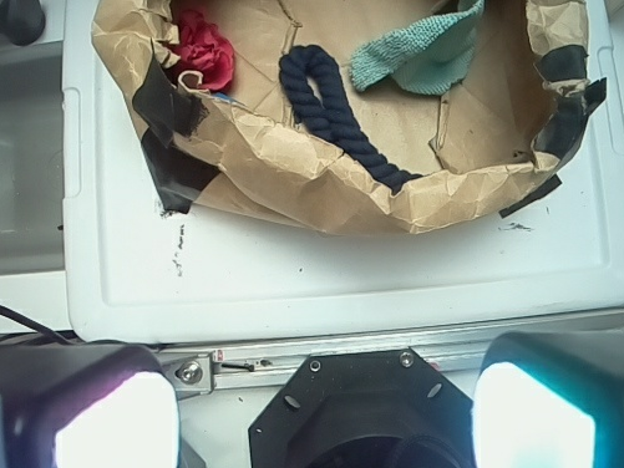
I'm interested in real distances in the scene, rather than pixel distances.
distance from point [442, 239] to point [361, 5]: 17.3 cm
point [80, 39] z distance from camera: 29.2 cm
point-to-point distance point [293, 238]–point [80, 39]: 21.9 cm
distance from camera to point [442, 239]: 28.1 cm
